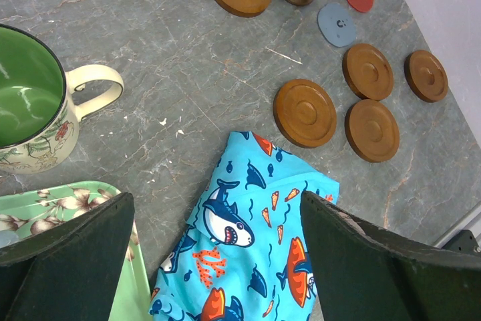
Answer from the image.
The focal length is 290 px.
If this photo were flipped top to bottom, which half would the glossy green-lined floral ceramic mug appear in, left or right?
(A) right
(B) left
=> (B) left
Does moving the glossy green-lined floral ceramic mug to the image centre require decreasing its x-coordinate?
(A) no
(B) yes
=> (A) no
